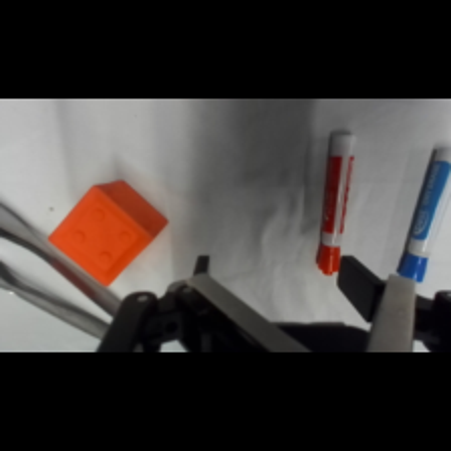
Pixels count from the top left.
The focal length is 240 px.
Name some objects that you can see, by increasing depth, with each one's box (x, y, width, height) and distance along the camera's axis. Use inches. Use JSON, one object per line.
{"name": "orange block", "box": [48, 181, 119, 105], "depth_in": 7.1}
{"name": "red marker", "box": [316, 131, 38, 145], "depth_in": 8.2}
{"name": "blue marker", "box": [399, 147, 52, 135], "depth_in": 8.7}
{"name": "metal tongs", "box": [0, 203, 121, 135], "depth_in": 8.9}

